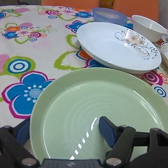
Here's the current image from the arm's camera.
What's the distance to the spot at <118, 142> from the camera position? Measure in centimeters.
8.0 cm.

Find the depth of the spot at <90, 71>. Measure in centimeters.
19.3 cm.

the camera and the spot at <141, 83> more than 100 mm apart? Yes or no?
Yes.

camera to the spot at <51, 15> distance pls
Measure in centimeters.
39.8 cm.

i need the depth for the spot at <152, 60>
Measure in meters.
0.273 m.

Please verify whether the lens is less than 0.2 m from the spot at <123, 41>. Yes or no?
No.

